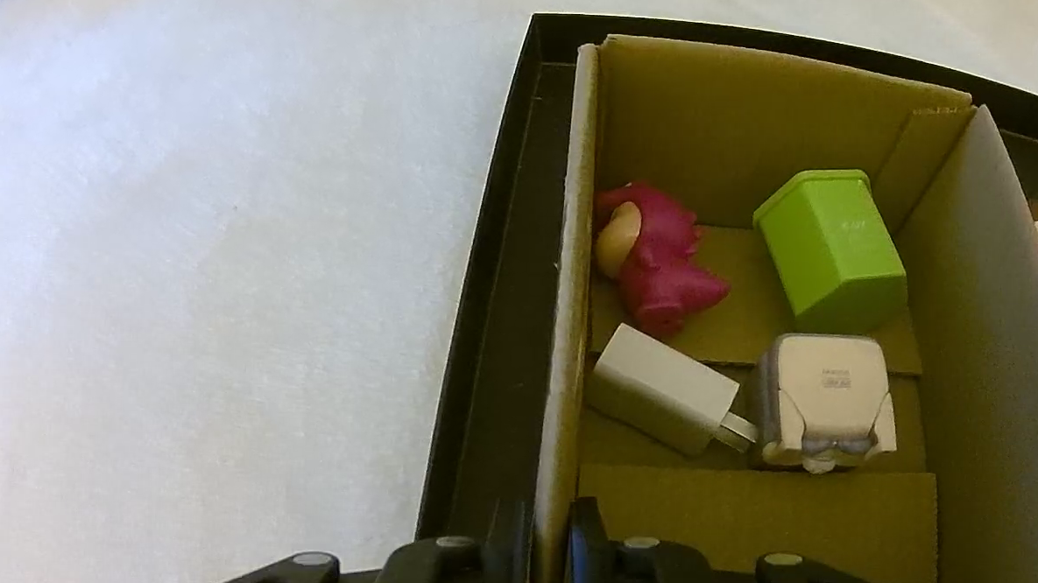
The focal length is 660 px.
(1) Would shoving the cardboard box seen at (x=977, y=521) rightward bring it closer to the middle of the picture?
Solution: no
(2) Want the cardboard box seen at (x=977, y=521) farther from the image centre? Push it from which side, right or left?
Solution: left
